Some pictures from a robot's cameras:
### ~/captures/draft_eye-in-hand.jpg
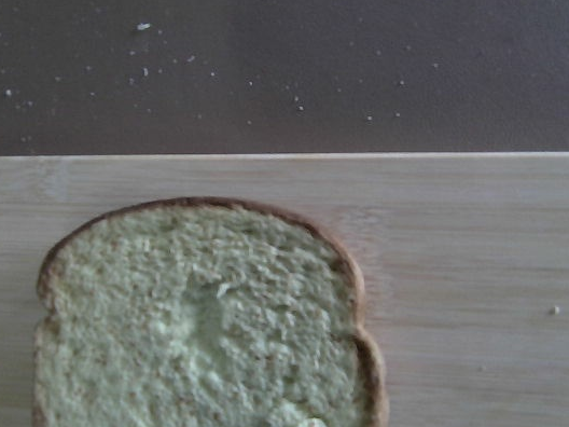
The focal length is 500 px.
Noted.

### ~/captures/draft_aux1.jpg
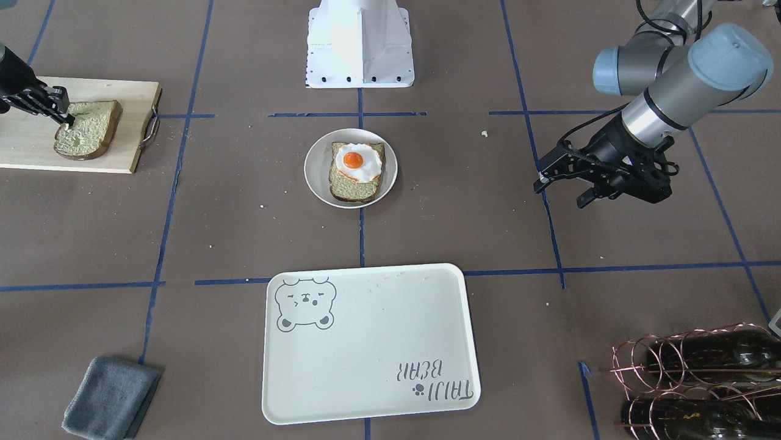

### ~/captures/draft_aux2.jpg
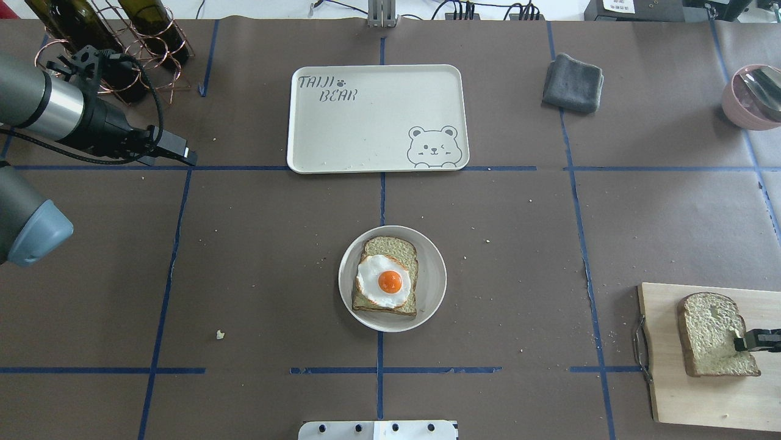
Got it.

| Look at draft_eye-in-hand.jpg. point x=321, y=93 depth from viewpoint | 0.182 m. |
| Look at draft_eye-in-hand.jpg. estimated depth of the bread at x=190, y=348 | 0.154 m. |
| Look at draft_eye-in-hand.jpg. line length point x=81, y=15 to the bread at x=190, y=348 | 0.136 m. |
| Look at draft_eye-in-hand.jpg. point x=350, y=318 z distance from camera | 0.145 m. |
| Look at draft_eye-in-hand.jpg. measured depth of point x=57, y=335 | 0.164 m. |
